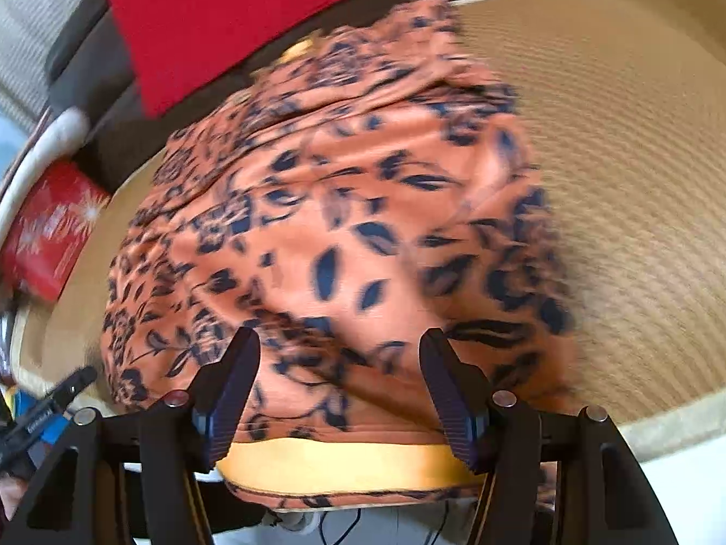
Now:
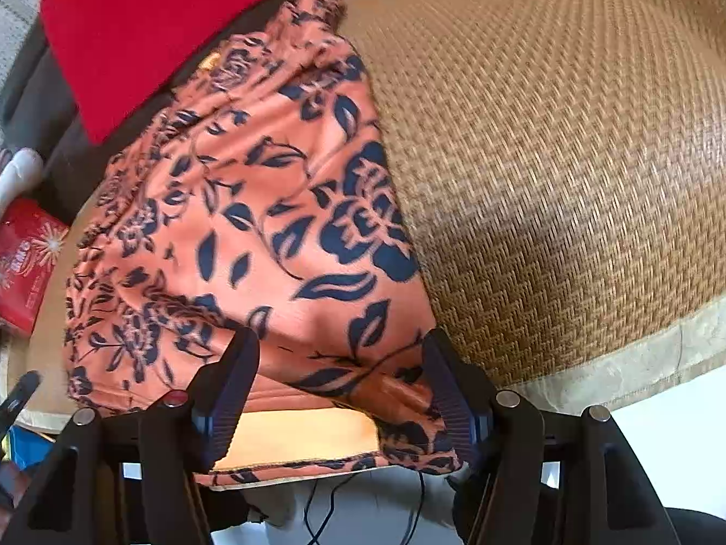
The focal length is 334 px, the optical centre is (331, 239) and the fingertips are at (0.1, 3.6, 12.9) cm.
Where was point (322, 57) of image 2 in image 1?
[464, 75]
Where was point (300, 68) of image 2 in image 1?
[435, 81]
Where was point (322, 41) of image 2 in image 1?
[459, 57]
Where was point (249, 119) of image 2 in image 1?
[381, 126]
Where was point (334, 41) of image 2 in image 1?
[474, 60]
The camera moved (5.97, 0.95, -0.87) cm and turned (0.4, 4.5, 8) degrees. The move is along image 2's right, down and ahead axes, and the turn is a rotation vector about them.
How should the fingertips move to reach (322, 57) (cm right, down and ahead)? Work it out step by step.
In image 1: (464, 75)
Lens distortion: too large to triangulate
Estimated depth ≈ 24.6 cm
Right of the camera ≈ -0.7 cm
Down from the camera ≈ -15.0 cm
Offset = (right, down, depth) - fingertips = (-0.7, -15.0, 24.6) - (0.1, 3.6, 12.9) = (-0.8, -18.6, 11.7) cm
Between the fingers? no
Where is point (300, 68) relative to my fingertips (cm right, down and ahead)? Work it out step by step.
In image 1: (435, 81)
Lens distortion: too large to triangulate
Estimated depth ≈ 25.4 cm
Right of the camera ≈ -2.6 cm
Down from the camera ≈ -14.4 cm
Offset = (right, down, depth) - fingertips = (-2.6, -14.4, 25.4) - (0.1, 3.6, 12.9) = (-2.7, -18.0, 12.5) cm
Between the fingers? no
